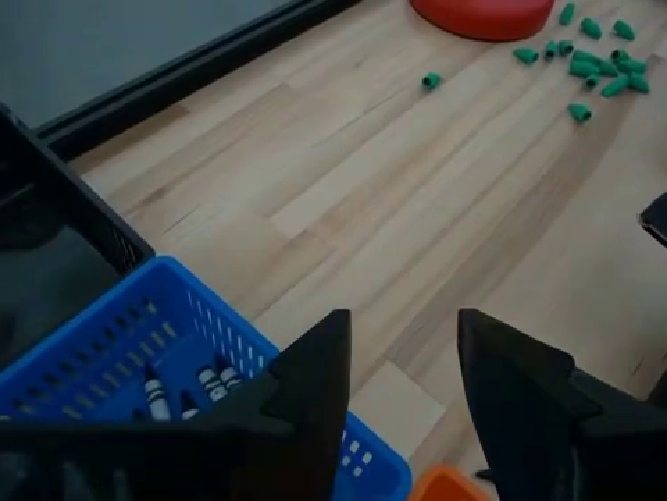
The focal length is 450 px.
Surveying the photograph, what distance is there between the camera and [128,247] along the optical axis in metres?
0.239

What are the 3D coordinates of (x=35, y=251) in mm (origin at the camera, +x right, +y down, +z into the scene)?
(-179, 0, 285)

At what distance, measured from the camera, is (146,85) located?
0.343m

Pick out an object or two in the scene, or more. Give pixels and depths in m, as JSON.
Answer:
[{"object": "blue basket", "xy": [91, 365], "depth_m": 0.219}]

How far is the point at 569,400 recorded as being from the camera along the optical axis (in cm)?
6.0

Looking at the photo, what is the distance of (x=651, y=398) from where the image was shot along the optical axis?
0.757 ft

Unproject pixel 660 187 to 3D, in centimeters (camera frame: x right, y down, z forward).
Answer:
(25.5, -4.9, 32.8)

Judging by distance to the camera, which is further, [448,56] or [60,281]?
[448,56]

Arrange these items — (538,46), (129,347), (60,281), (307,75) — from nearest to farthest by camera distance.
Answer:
(129,347), (60,281), (307,75), (538,46)

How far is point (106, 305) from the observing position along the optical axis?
20.6 centimetres

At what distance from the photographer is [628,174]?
1.095 feet

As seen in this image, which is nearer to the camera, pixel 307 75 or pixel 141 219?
pixel 141 219

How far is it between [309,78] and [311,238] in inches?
6.39

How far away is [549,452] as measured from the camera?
62 millimetres

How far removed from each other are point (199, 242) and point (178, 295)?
6.7 cm

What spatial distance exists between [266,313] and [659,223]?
8.56 inches

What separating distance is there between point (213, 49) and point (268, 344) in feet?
0.893

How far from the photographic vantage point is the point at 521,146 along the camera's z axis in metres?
0.347
